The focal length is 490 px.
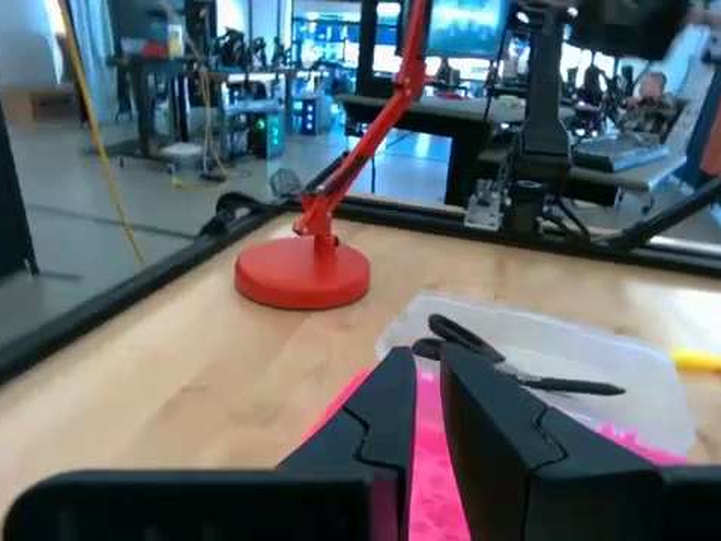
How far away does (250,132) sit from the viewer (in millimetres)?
4553

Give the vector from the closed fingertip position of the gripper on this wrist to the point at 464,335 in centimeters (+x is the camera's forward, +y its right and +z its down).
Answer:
(30.8, 7.6, 3.6)

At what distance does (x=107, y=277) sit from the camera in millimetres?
2359

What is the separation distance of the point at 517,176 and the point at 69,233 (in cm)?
283.8

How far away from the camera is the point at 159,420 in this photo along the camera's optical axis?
33.4 cm

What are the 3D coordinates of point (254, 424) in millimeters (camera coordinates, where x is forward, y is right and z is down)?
(337, -73, 106)

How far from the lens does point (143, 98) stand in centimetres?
404.3

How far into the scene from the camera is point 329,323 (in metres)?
0.470

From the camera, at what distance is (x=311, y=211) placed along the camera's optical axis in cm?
52.7

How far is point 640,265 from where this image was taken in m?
0.676

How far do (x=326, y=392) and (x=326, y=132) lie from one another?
4961mm

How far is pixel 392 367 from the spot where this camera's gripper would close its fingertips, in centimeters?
1.8

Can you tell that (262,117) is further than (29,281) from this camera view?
Yes

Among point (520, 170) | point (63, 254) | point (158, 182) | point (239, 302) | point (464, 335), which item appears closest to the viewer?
point (464, 335)

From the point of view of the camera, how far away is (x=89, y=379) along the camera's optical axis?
36.9 cm

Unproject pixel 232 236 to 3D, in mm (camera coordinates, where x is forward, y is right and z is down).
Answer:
(638, -166, -44)

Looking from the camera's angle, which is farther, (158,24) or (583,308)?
(158,24)

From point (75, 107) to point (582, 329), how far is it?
18.805 feet

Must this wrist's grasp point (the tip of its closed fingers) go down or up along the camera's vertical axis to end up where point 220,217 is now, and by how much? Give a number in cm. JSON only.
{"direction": "up", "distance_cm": 9.1}

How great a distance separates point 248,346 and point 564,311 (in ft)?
1.117

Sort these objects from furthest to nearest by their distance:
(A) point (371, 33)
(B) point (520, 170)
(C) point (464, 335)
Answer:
(A) point (371, 33) → (B) point (520, 170) → (C) point (464, 335)

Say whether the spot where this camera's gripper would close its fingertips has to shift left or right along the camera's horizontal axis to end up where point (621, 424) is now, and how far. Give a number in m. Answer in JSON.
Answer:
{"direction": "right", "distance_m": 0.180}

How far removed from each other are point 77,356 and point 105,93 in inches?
198.00

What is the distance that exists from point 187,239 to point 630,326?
2.668 metres

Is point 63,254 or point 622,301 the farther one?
point 63,254

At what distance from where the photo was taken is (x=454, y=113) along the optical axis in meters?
1.103

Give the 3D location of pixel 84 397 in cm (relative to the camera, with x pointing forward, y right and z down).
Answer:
(35.0, -19.6, 9.0)
